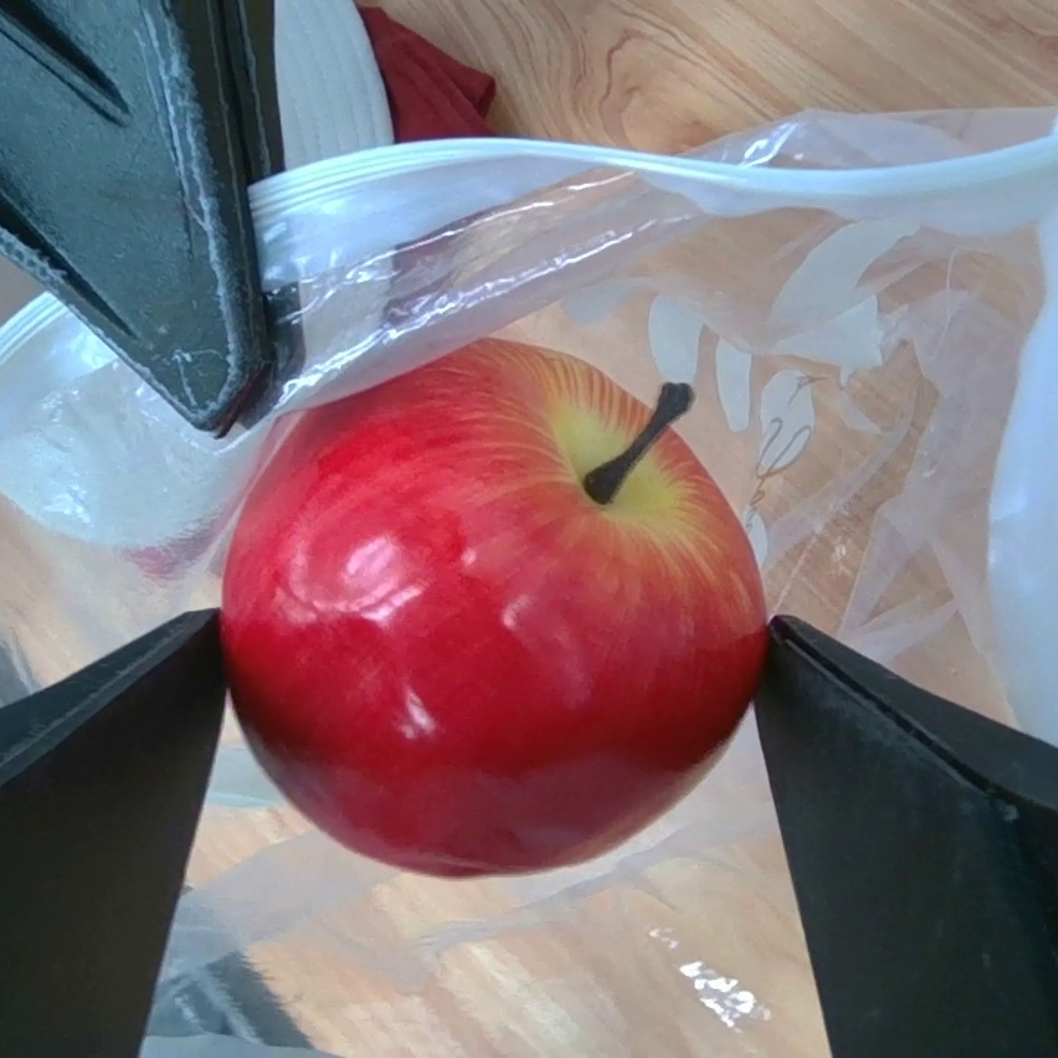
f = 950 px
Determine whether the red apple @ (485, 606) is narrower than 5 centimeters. no
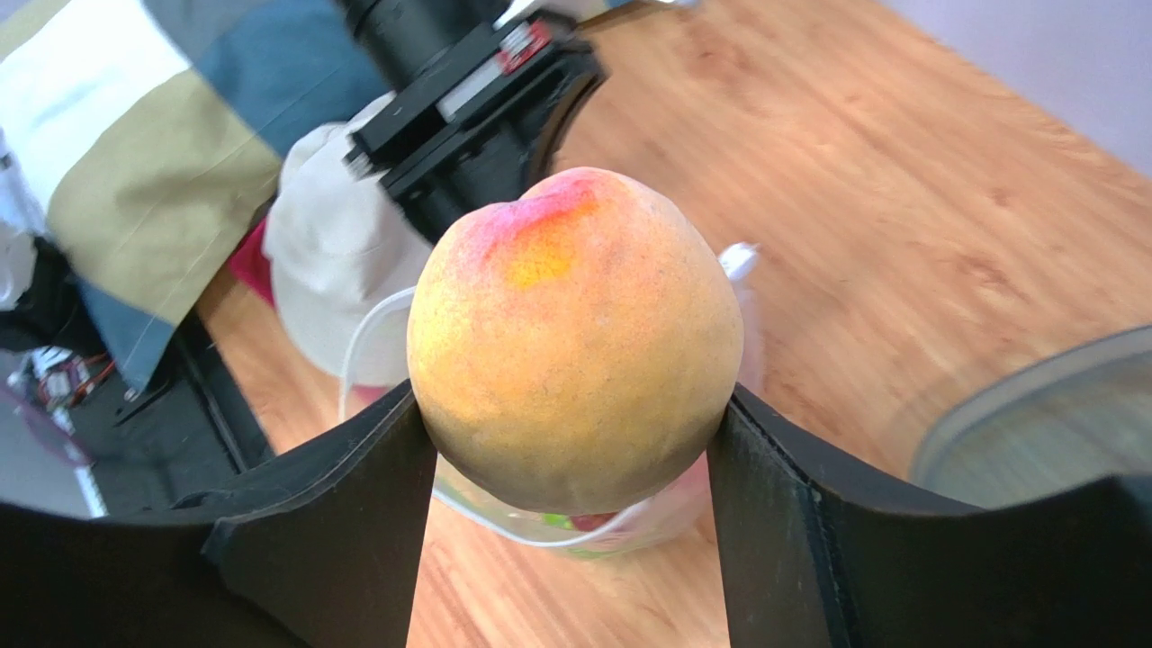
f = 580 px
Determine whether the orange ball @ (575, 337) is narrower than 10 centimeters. yes
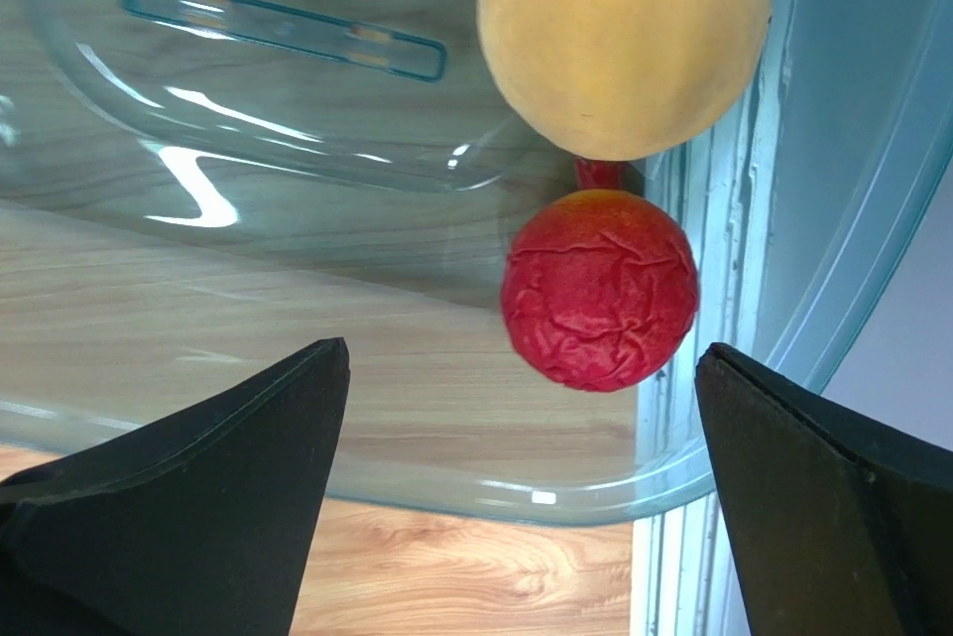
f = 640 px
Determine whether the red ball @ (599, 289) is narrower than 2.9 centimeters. no
